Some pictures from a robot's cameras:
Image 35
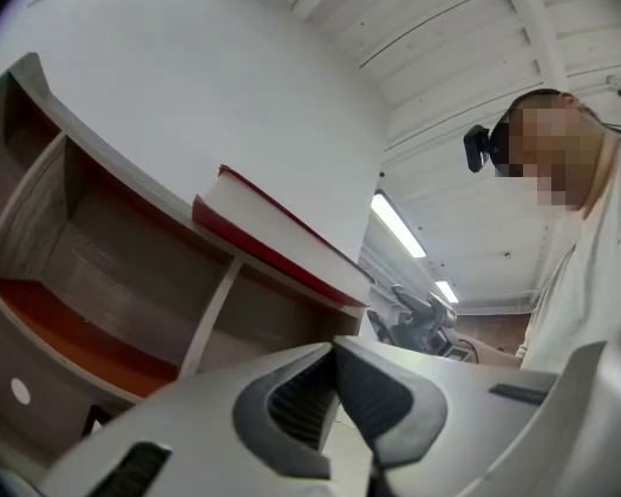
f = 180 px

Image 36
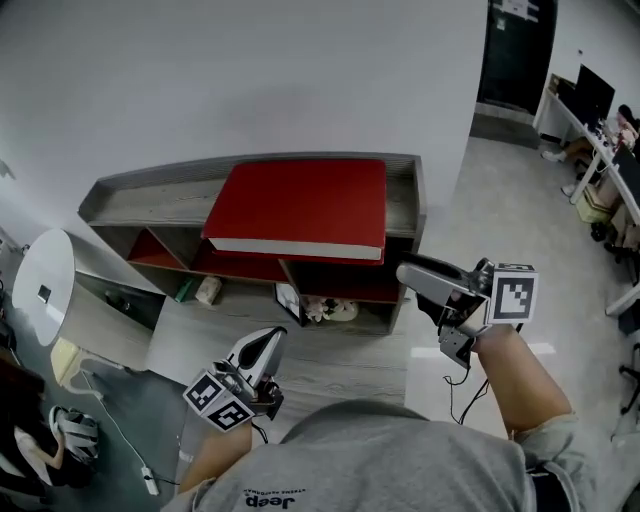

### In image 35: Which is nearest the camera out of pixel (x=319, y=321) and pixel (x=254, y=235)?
pixel (x=254, y=235)

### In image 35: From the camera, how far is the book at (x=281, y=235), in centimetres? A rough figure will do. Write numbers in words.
twenty centimetres

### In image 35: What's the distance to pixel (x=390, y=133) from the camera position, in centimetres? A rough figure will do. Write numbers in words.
one hundred thirty-three centimetres

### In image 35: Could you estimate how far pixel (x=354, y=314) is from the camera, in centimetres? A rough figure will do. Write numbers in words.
thirty-three centimetres

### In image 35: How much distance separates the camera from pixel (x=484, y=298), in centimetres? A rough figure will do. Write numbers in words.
two hundred ninety-three centimetres

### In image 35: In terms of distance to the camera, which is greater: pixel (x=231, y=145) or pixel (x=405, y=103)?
pixel (x=405, y=103)

